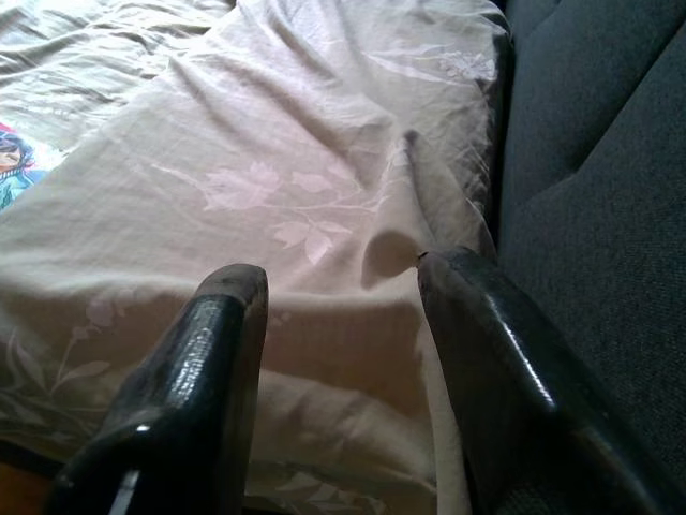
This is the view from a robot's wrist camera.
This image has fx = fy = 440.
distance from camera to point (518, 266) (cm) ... 28.2
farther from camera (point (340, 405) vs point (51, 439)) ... point (51, 439)
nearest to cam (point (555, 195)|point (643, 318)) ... point (643, 318)
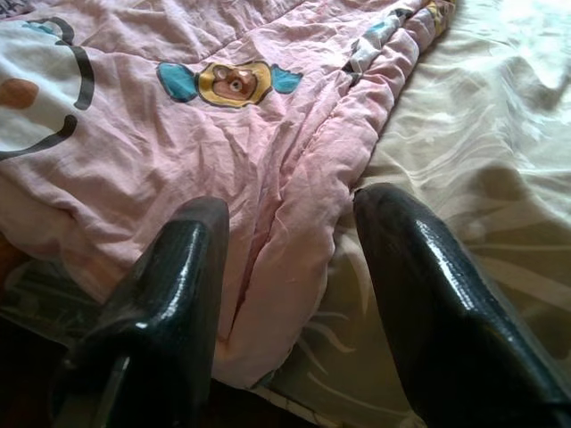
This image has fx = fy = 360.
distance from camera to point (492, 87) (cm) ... 33.3
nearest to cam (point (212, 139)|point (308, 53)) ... point (212, 139)
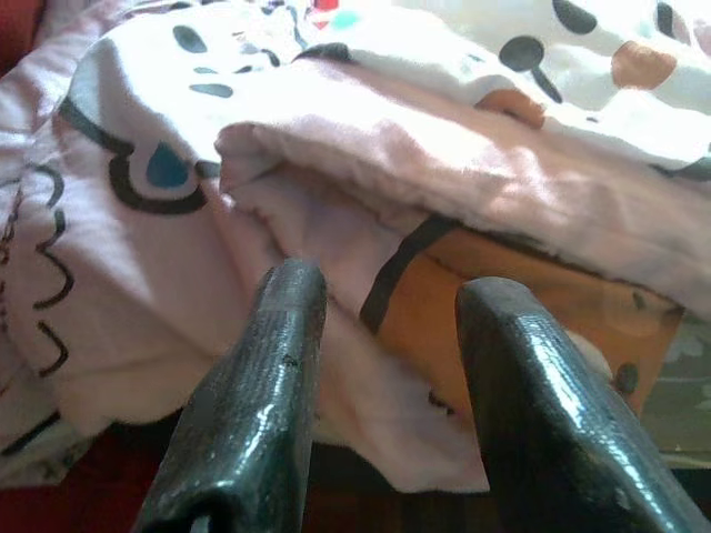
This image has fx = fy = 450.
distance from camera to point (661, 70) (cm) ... 19.7
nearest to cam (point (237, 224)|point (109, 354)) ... point (237, 224)
